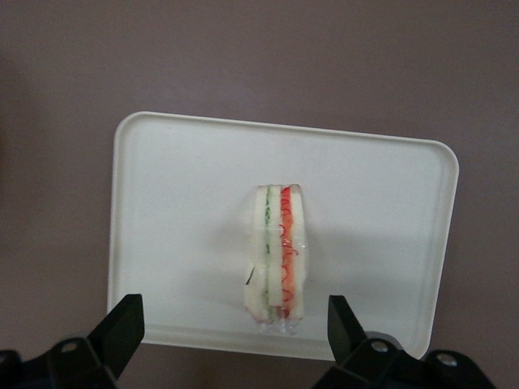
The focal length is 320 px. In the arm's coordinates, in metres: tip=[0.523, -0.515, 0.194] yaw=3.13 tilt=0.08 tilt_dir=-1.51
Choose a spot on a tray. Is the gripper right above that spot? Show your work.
Tray: pixel (178, 203)
Going straight down, the gripper lands at: (249, 236)
Gap right in the picture ≈ -0.082 m
Gap up in the picture ≈ 0.032 m
Picture right, in the arm's axes = (cos(yaw), sin(yaw)) = (cos(3.13), sin(3.13)) = (-1.000, 0.012)
Picture up, in the arm's axes = (-sin(yaw), cos(yaw)) = (-0.012, -1.000)
Move = gap right × picture right + gap up × picture up = -0.082 × (-1.000, 0.012) + 0.032 × (-0.012, -1.000) = (0.082, -0.033) m
Target = tip + move = (0.523, -0.515) + (0.082, -0.033) = (0.605, -0.548) m
Distance to move = √(0.082² + (-0.033)²) = 0.088 m
Lined up (within 0.02 m)? 0.088 ≥ 0.02, so no
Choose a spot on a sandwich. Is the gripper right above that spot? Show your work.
Sandwich: pixel (278, 258)
Going straight down, the gripper lands at: (249, 236)
Gap right in the picture ≈ 0.027 m
Gap up in the picture ≈ -0.015 m
Picture right, in the arm's axes = (cos(yaw), sin(yaw)) = (cos(3.13), sin(3.13)) = (-1.000, 0.012)
Picture up, in the arm's axes = (-sin(yaw), cos(yaw)) = (-0.012, -1.000)
Move = gap right × picture right + gap up × picture up = 0.027 × (-1.000, 0.012) + (-0.015) × (-0.012, -1.000) = (-0.027, 0.015) m
Target = tip + move = (0.523, -0.515) + (-0.027, 0.015) = (0.496, -0.500) m
Distance to move = √((-0.027)² + 0.015²) = 0.031 m
Lined up (within 0.02 m)? 0.031 ≥ 0.02, so no
